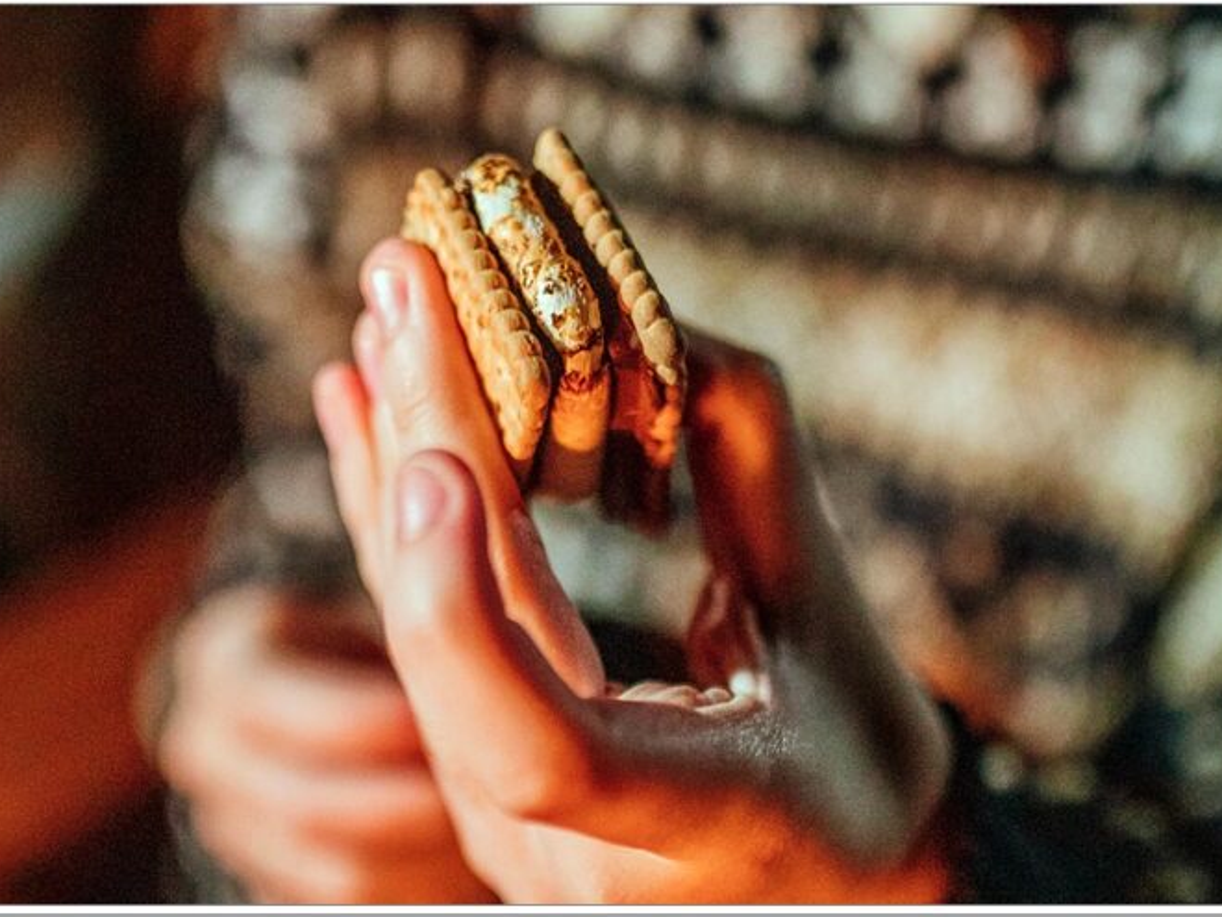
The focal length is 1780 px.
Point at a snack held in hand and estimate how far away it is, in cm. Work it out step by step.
Position in the image: (558, 326)
Opposite edges: (484, 156), (650, 523)
Span in pixels = √((650 − 484)² + (523 − 156)²) = 403 px
True span ≈ 5.8 cm
Depth = focal length × true span ÷ span in pixels = 1780 × 5.8 ÷ 403 = 25.6 cm
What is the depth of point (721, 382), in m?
0.277
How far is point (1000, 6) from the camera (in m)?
0.358
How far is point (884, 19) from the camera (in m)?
0.366
